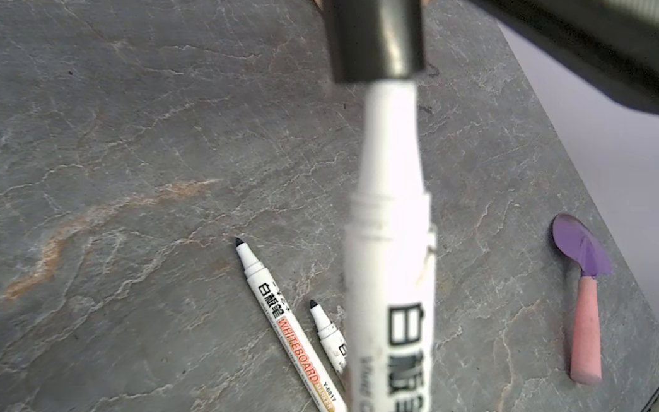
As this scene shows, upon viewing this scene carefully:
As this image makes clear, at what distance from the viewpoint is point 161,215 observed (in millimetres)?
258

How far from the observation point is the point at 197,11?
34.5 cm

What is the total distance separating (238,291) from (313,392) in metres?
0.07

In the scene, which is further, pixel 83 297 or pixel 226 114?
pixel 226 114

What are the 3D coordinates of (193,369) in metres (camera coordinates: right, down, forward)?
(-0.069, 0.081, 0.226)

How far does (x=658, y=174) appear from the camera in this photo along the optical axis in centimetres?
52.7

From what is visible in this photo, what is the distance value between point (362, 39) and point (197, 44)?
0.31 meters

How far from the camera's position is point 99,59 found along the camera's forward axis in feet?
0.94

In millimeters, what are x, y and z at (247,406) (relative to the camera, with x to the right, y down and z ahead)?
(-43, 101, 229)

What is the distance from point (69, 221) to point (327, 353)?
15.4cm

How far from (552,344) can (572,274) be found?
10.4 cm

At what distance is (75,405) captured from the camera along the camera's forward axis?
0.20 m

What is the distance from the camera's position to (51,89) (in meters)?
0.26

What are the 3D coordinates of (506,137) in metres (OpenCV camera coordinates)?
(0.215, -0.076, 0.502)

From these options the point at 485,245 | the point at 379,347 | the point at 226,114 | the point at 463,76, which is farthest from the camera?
the point at 463,76

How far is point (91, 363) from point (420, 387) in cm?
19.9

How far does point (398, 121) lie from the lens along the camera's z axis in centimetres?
5.5

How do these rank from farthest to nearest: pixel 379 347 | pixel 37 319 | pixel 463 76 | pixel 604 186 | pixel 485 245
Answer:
pixel 604 186, pixel 463 76, pixel 485 245, pixel 37 319, pixel 379 347

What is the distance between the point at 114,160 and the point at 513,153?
1.366ft

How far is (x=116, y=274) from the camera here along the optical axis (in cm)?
23.2

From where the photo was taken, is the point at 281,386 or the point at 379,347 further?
the point at 281,386

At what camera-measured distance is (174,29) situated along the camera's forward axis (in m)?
0.33

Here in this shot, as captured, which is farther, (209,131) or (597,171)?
(597,171)
